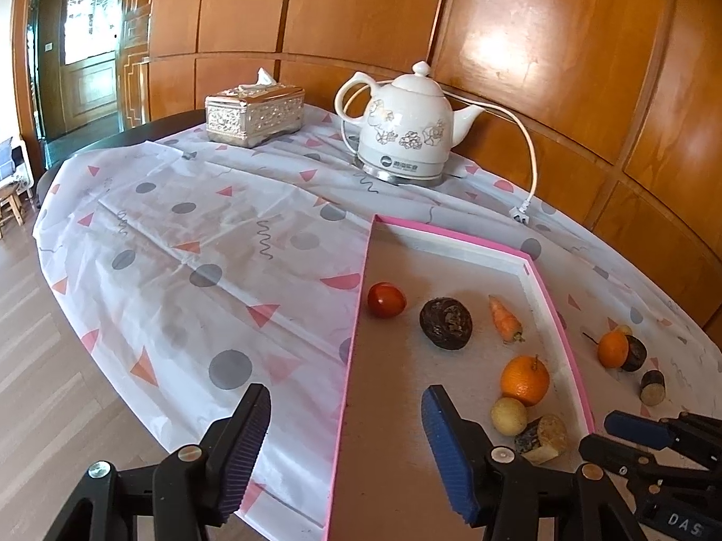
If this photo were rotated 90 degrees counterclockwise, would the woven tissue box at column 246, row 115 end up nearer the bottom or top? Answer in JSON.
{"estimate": "bottom"}
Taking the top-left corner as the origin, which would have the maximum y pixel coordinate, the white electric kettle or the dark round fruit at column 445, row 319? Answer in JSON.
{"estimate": "the dark round fruit"}
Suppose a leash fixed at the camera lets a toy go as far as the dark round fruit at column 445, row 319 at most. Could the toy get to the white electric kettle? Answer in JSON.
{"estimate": "no"}
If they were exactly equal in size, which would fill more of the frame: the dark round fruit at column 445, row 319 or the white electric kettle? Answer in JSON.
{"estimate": "the dark round fruit"}
